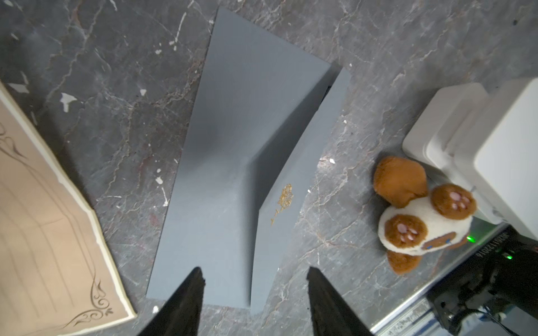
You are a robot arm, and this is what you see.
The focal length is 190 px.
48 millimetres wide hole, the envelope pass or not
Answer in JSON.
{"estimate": false}
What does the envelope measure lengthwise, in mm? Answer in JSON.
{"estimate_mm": 219}
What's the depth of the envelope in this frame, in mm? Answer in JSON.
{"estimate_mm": 142}
